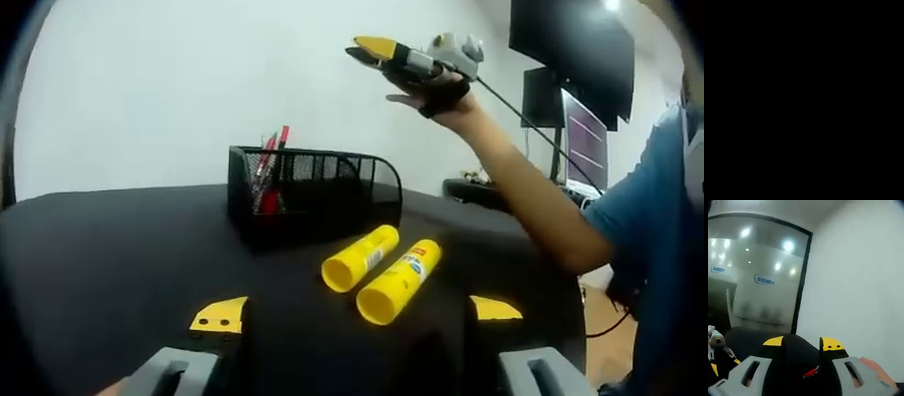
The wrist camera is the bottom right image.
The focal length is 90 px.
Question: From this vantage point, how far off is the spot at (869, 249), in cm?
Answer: Approximately 36.0cm.

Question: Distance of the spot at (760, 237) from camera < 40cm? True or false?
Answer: False.

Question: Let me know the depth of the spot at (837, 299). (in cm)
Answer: Approximately 55.3cm.

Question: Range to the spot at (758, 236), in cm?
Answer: Approximately 79.8cm.

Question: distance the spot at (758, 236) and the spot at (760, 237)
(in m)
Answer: Approximately 0.052m.

